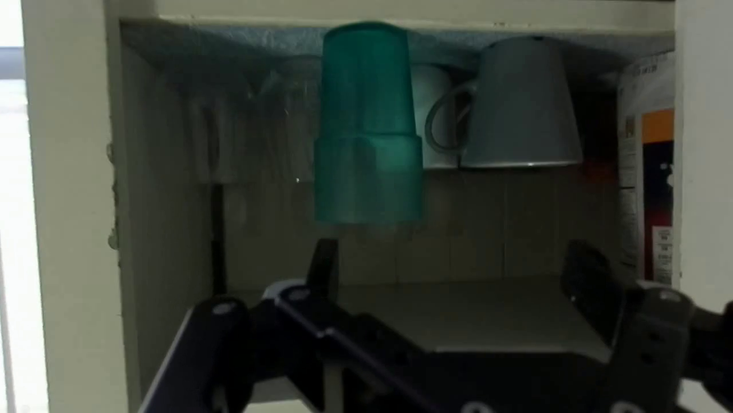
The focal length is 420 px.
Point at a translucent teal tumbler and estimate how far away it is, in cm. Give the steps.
Position in the image: (367, 149)
Opposite edges: (365, 23), (369, 223)
Size in the image = √((369 - 365)² + (223 - 23)²) = 200 px
True size ≈ 14.0 cm
Depth = focal length × true size / size in the image = 420 × 14.0 / 200 = 29.4 cm
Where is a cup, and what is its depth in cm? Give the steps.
Position in the image: (523, 129)
Opposite edges: (435, 104), (571, 100)
Size in the image = √((571 - 435)² + (104 - 100)²) = 136 px
True size ≈ 10.8 cm
Depth = focal length × true size / size in the image = 420 × 10.8 / 136 = 33.4 cm
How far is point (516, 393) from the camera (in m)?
0.083
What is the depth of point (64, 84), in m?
0.249
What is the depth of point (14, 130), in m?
0.541
